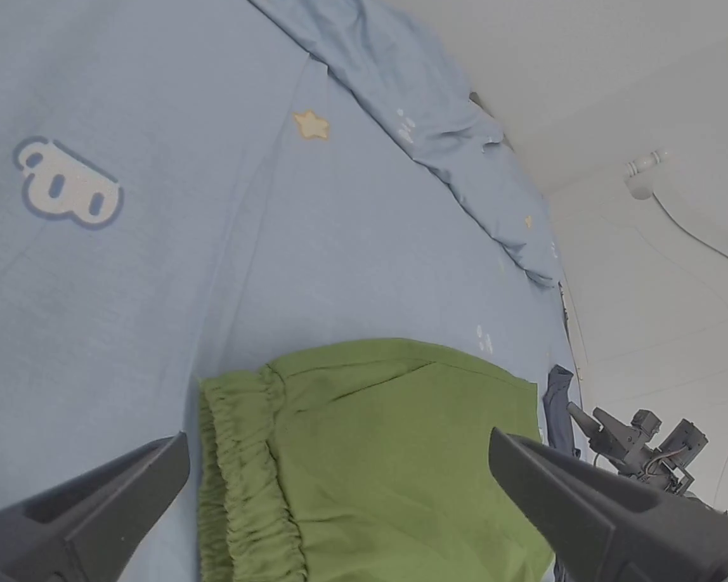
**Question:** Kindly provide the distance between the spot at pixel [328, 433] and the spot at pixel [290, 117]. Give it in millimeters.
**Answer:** approx 225 mm

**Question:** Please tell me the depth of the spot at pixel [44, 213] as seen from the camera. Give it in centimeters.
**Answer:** I'd say 9.3 cm.

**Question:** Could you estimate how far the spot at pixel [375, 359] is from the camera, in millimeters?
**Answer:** 203 mm from the camera.

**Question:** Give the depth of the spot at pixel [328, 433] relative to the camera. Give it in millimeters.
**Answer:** Somewhere near 162 mm.

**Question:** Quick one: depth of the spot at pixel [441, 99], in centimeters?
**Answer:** Somewhere near 43.5 cm.

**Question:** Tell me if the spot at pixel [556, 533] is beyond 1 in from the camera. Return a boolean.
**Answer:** true

